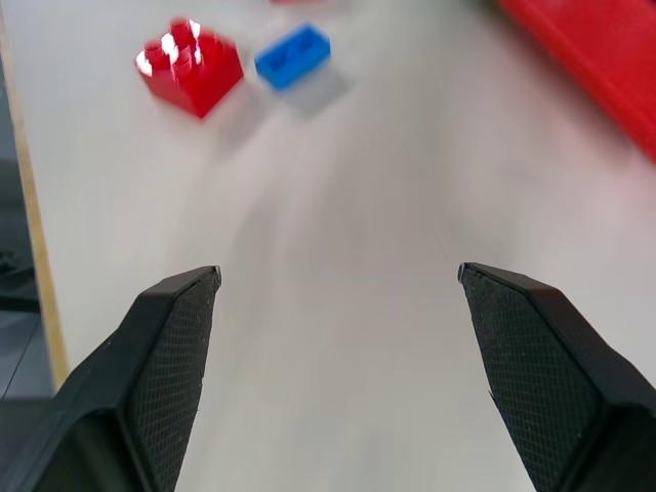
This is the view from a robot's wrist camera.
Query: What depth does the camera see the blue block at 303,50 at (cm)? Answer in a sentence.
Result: The distance from the camera to the blue block at 303,50 is 18.4 cm.
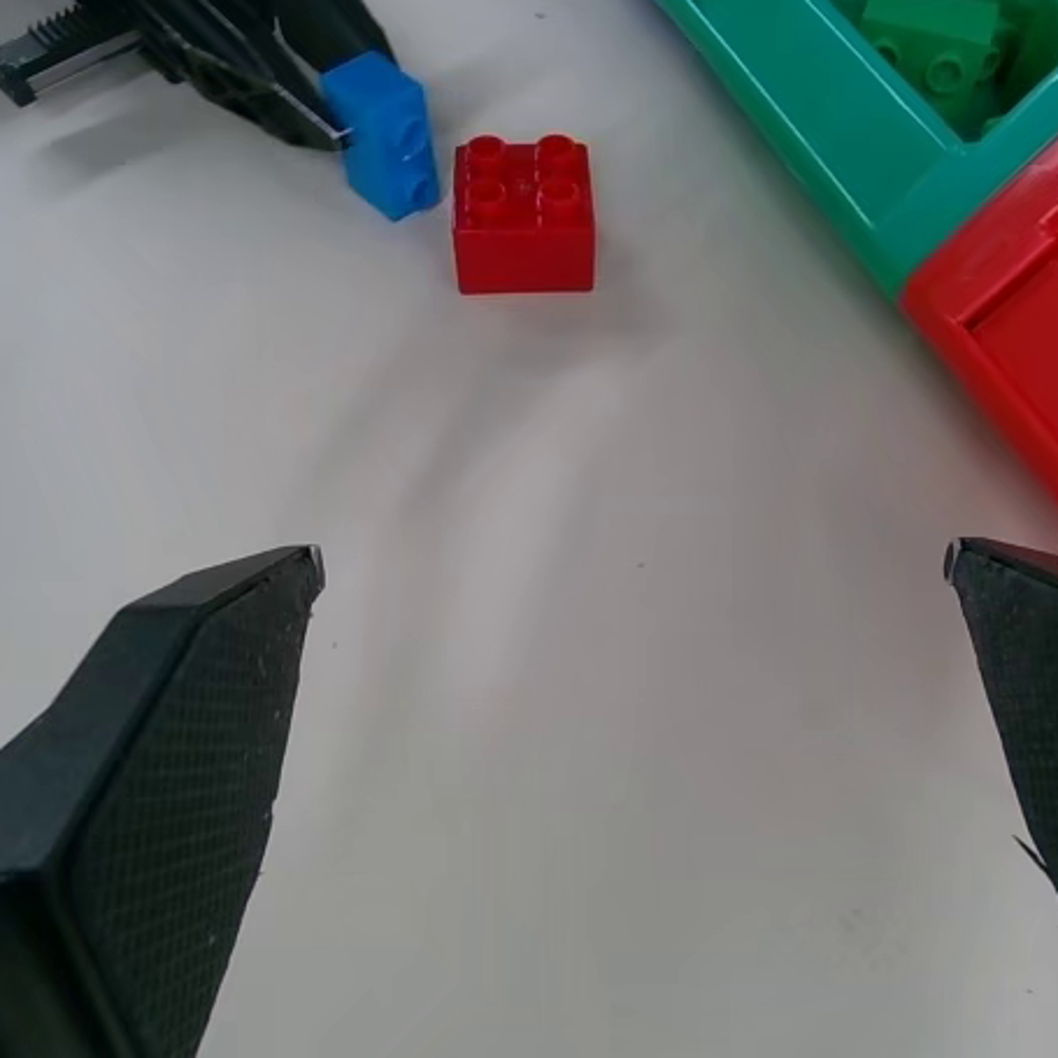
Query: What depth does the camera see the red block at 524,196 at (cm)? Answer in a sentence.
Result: The distance from the camera to the red block at 524,196 is 20.7 cm.
